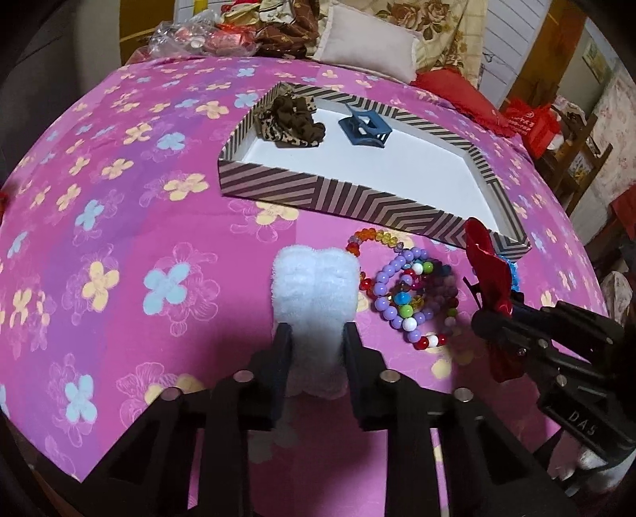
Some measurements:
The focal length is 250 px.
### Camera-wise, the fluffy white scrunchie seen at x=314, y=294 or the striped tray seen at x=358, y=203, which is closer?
fluffy white scrunchie

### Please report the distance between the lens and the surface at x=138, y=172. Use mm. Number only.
189

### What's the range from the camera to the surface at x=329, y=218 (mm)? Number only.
201

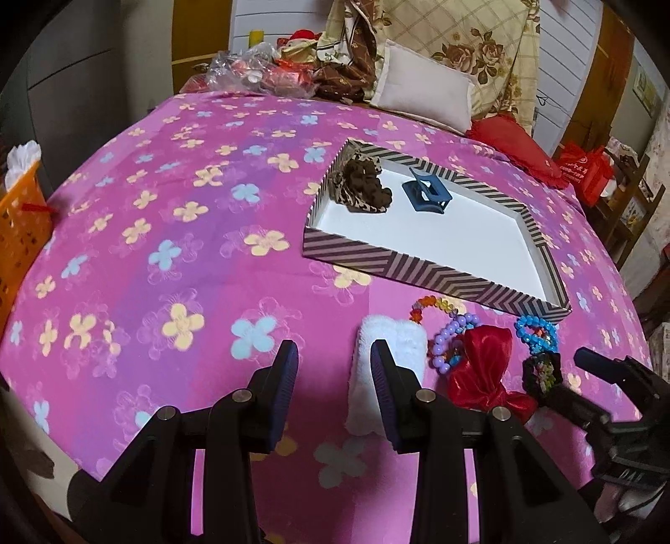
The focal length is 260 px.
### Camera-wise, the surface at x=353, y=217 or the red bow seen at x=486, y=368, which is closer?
red bow seen at x=486, y=368

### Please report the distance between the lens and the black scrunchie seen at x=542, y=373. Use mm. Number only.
184

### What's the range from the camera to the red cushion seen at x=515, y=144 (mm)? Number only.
630

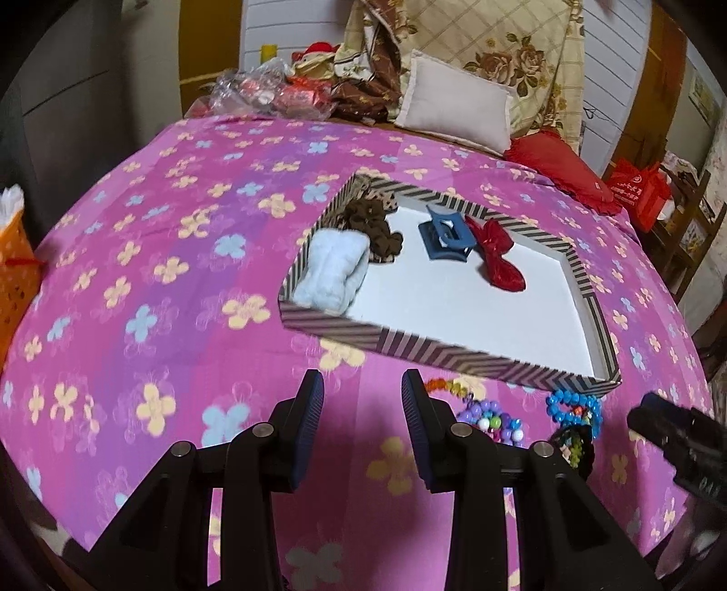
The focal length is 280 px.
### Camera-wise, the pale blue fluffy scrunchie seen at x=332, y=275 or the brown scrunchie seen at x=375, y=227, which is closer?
pale blue fluffy scrunchie

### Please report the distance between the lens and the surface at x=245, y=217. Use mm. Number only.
306

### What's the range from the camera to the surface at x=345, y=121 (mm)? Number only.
747

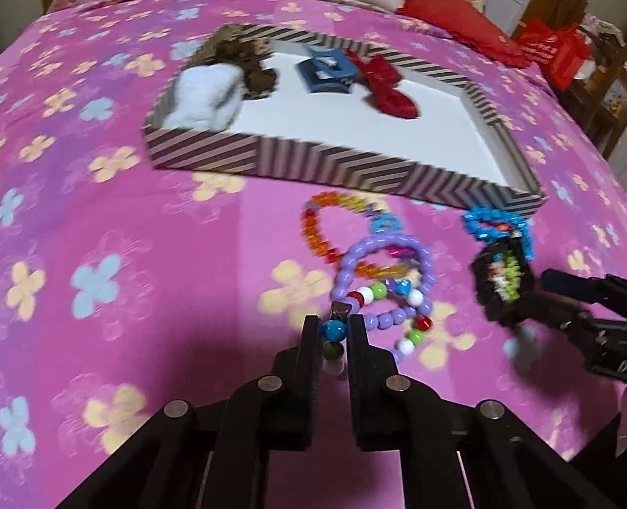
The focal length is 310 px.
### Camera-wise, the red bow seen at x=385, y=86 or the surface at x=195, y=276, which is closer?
surface at x=195, y=276

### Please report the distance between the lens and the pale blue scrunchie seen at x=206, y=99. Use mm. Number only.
183

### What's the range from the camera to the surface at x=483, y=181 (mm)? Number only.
197

